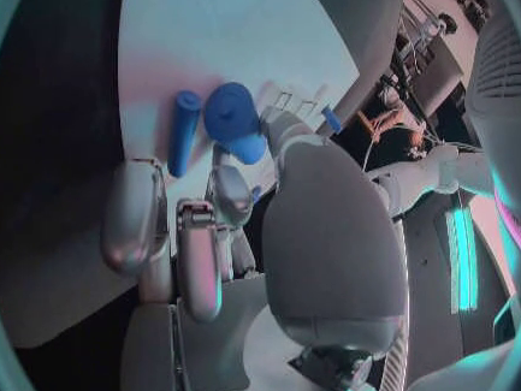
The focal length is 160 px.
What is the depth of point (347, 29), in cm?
13.2
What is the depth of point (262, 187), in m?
0.409
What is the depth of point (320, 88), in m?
0.195
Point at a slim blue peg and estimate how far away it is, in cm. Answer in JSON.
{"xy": [183, 130], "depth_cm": 8.1}
